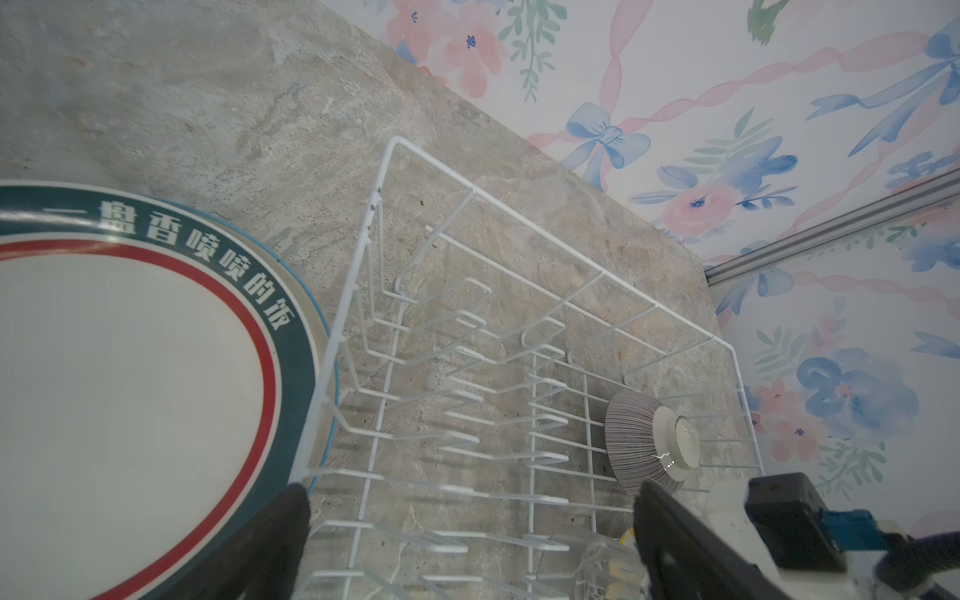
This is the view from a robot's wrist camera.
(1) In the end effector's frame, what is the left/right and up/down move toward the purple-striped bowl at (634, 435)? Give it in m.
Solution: You'd move 0.170 meters to the right and 0.178 meters down.
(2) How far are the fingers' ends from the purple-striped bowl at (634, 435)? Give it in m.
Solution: Looks like 0.311 meters.
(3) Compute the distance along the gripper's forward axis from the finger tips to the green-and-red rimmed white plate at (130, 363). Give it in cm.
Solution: Looks like 8.1 centimeters.
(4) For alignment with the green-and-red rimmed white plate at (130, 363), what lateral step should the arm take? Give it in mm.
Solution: It's 171 millimeters to the left.
